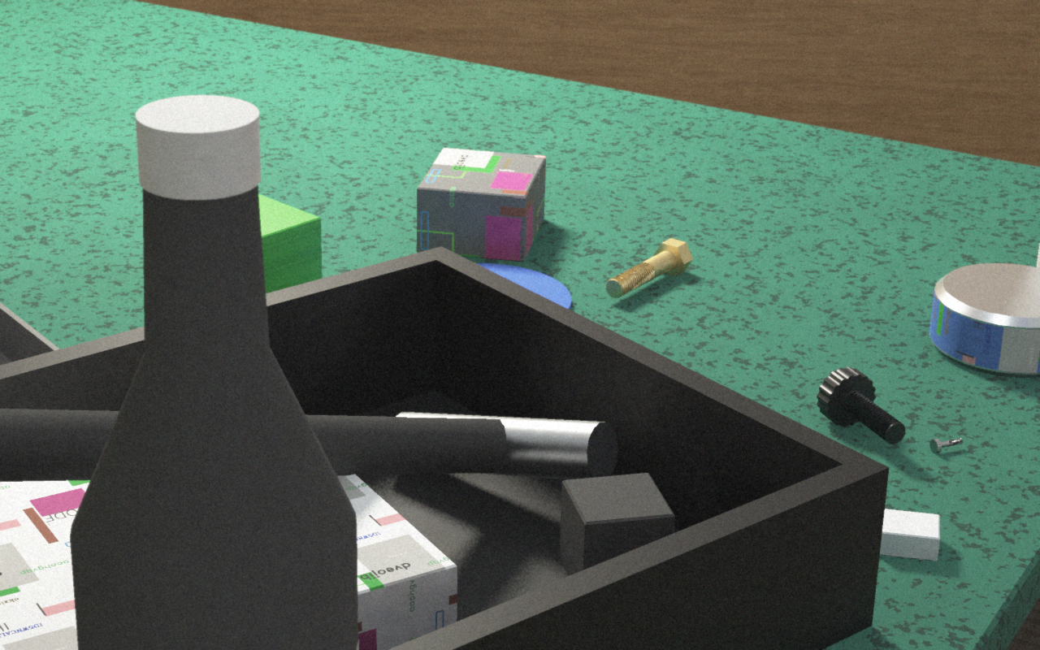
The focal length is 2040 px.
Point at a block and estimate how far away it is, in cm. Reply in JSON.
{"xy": [910, 535], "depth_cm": 90.3}
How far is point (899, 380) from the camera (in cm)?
107.9
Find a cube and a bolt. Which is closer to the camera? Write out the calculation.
Cube: at (610, 518), depth: about 84.8 cm
Bolt: at (938, 444), depth: about 99.8 cm
Comparison: 84.8 < 99.8
Answer: cube
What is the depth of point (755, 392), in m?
1.061
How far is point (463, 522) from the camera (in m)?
0.922
